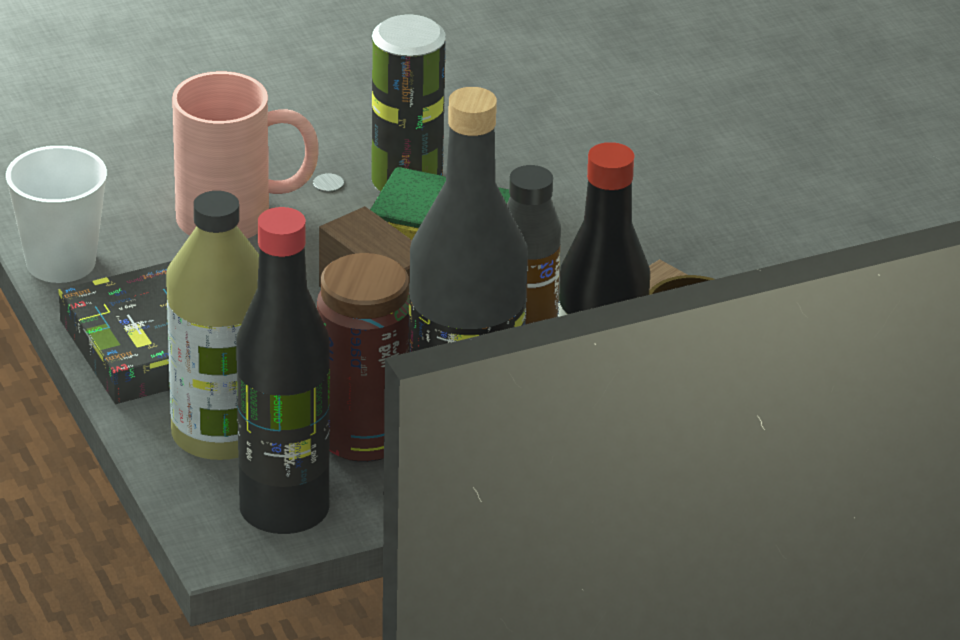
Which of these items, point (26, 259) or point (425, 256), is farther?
point (26, 259)

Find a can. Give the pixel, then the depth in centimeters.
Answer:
[407, 97], 284.5 centimeters

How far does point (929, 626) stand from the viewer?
227.8 cm

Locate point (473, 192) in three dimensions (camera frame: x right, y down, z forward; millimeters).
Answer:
(-4, -81, 2489)

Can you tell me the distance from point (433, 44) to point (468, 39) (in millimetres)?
257

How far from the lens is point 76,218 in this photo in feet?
9.098

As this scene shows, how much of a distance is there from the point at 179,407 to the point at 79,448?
141.7 cm

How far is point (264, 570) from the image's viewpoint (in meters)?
2.559

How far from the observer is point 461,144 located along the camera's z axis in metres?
2.470

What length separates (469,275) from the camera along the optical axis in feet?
8.209

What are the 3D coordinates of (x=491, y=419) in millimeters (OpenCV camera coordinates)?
(6, 52, 2046)

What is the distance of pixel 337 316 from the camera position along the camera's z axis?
2.585 m

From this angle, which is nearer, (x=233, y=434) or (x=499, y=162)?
(x=233, y=434)

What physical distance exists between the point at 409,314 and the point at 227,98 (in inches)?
14.38

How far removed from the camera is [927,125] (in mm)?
3001

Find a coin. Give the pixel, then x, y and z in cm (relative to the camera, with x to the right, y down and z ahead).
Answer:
(328, 183), at (-11.3, -10.1, 291.7)

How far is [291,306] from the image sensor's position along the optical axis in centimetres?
249.8

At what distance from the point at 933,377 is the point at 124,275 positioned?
0.791 meters

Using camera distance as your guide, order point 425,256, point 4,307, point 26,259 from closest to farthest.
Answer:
point 425,256 < point 26,259 < point 4,307
